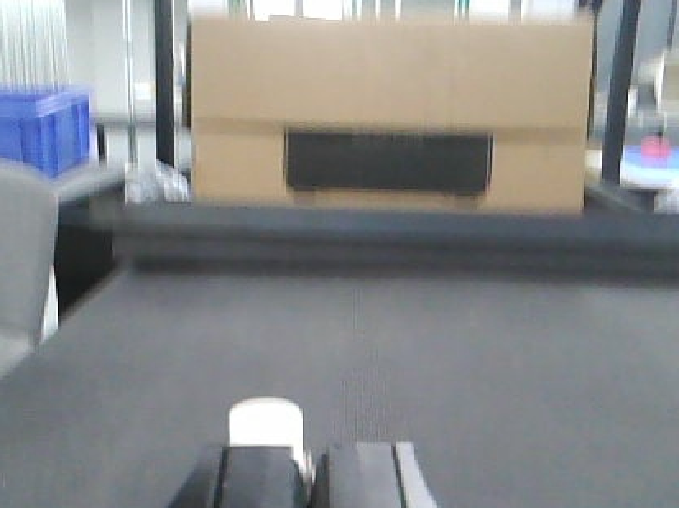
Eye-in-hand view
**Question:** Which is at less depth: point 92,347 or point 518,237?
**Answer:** point 92,347

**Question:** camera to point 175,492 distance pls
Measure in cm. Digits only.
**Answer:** 45.2

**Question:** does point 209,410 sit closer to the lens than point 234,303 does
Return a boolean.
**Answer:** True

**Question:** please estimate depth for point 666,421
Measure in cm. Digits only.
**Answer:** 56.6

